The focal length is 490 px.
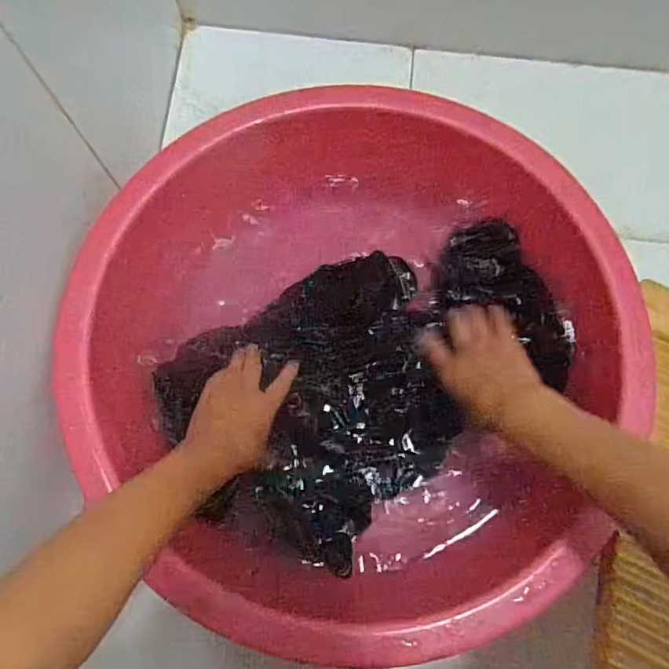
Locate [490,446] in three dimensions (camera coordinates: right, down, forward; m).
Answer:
(0.151, 0.108, 0.477)

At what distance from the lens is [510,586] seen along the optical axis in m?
0.405

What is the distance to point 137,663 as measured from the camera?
478 mm

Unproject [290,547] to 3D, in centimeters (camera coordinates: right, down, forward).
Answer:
(-4.2, 20.6, 47.7)

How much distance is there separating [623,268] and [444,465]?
257mm

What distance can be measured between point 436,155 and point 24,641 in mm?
529

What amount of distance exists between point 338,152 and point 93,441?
383mm

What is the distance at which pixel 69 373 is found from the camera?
1.397 feet

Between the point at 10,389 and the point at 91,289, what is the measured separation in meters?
0.113

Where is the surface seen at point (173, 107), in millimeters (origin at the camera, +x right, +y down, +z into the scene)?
(-221, -312, 680)

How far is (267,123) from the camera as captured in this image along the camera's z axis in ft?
1.713

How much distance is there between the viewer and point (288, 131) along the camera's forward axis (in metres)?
0.532

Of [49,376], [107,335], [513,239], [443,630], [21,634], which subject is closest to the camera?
[21,634]

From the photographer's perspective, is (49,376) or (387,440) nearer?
(49,376)

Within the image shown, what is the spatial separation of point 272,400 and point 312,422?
0.055 metres

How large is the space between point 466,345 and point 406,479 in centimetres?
15.0

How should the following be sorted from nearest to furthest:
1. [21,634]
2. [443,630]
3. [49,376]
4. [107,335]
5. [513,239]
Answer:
1. [21,634]
2. [443,630]
3. [49,376]
4. [107,335]
5. [513,239]

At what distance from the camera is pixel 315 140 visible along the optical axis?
1.776ft

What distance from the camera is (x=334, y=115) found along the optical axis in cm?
53.3

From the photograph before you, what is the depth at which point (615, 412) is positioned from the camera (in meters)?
0.446

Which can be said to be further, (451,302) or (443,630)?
(451,302)

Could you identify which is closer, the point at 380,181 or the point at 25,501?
the point at 25,501

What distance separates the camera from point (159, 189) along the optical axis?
492mm
